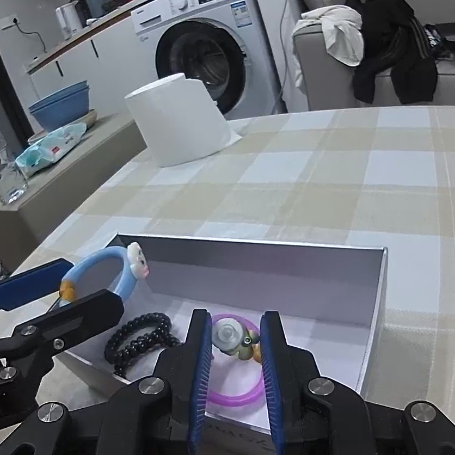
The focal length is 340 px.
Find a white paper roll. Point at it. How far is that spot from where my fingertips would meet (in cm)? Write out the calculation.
Where the fingertips would meet: pixel (239, 326), depth: about 12.9 cm
White paper roll: pixel (179, 120), depth: about 44.7 cm
Forward = object depth - fingertip depth = 44.7 - 12.9 = 31.8 cm
Right of the fingertips: about -8.1 cm
Down from the fingertips: about -19.6 cm
Straight-line distance = sqrt(forward^2 + right^2 + down^2) = sqrt(31.8^2 + (-8.1)^2 + (-19.6)^2) = 38.2 cm
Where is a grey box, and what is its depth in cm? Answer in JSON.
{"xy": [327, 292], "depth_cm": 18.1}
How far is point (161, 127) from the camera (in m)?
0.449
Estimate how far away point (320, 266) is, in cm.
17.1
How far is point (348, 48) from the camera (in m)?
0.902
